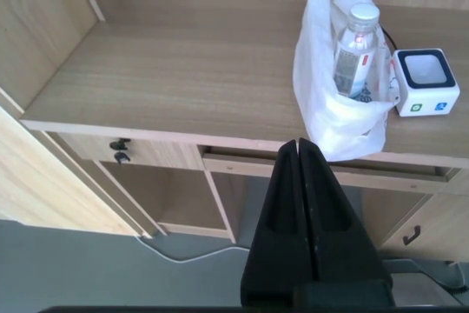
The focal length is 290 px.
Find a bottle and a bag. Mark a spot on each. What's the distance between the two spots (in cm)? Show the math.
Bottle: pixel (357, 44), depth ≈ 38.7 cm
Bag: pixel (345, 122), depth ≈ 39.1 cm
Gap across the image ≈ 10.6 cm
Depth gap = 39.1 - 38.7 = 0.4 cm
Straight-line distance = √(gap across the image² + depth gap²) = √(10.6² + 0.4²) = 10.6 cm
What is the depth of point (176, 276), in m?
1.01
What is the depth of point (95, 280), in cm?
100.5
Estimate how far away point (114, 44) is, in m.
0.62
